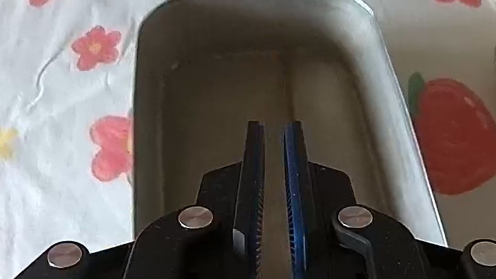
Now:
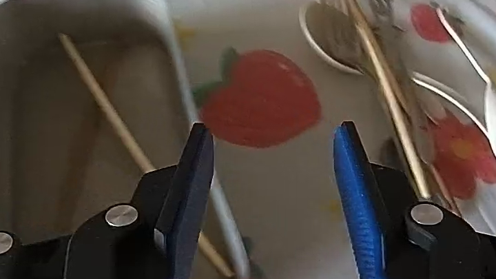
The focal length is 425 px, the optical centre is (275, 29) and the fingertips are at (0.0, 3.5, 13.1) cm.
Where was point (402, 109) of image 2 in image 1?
out of view
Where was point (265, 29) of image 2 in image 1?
[447, 53]
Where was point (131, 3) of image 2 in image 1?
[323, 17]
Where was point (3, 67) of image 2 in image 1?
[153, 75]
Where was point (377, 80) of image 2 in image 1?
out of view
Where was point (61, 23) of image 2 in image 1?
[231, 28]
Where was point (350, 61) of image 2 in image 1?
out of view
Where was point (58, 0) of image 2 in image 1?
[235, 3]
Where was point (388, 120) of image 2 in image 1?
out of view
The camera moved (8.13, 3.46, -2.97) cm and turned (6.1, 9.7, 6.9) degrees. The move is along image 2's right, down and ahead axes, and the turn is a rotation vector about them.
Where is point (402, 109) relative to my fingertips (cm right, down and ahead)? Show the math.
In image 1: out of view, so can't triangulate
Depth ~ 24.9 cm
Right of the camera ~ 7.8 cm
Down from the camera ~ 4.9 cm
Offset = (right, down, depth) - fingertips = (7.8, 4.9, 24.9) - (0.0, 3.5, 13.1) = (7.8, 1.4, 11.8) cm
Is that point where the fingertips would close? no
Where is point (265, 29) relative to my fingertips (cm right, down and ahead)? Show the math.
In image 1: (447, 53)
Lens distortion: too large to triangulate
Depth ~ 31.6 cm
Right of the camera = (x - centre x) * depth / focal length = (265 - 275) * 31.6 / 425 = -0.7 cm
Down from the camera = (y - centre y) * depth / focal length = (29 - 29) * 31.6 / 425 = 0.0 cm
Offset = (right, down, depth) - fingertips = (-0.7, 0.0, 31.6) - (0.0, 3.5, 13.1) = (-0.7, -3.5, 18.5) cm
Is that point where the fingertips would close? no
